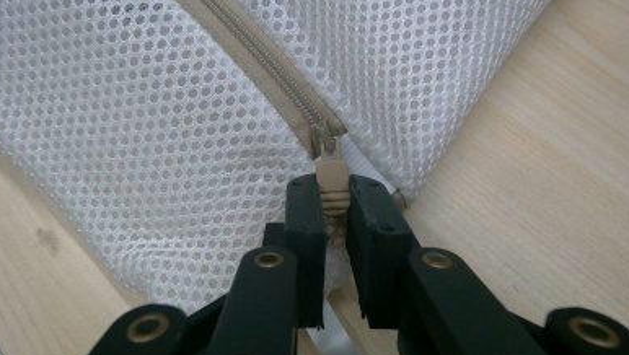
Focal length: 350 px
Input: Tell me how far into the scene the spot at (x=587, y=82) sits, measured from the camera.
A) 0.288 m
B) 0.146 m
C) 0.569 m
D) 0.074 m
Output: B
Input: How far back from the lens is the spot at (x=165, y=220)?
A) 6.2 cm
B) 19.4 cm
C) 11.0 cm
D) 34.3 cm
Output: C
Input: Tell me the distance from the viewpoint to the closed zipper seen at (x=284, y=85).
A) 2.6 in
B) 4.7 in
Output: B
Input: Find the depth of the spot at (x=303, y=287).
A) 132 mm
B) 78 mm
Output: B
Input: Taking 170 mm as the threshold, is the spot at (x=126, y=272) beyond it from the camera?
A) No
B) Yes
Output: A
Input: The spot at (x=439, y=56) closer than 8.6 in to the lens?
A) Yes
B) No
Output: A
